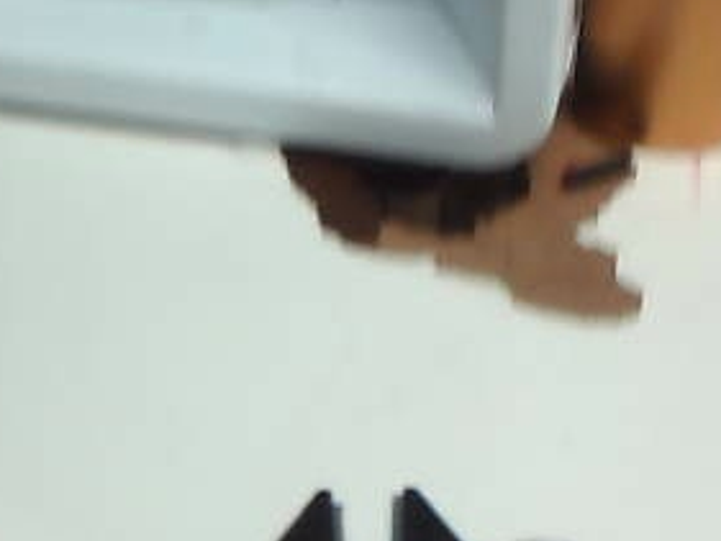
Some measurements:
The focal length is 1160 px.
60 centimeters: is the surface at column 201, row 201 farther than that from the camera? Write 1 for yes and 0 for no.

0

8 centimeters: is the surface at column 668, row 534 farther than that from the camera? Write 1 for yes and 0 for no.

1

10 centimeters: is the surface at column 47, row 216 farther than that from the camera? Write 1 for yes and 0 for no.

1

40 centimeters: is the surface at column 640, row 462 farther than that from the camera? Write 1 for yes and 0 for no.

0

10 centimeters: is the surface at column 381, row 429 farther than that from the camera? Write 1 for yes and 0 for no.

1

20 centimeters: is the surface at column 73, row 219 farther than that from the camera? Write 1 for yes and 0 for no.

1

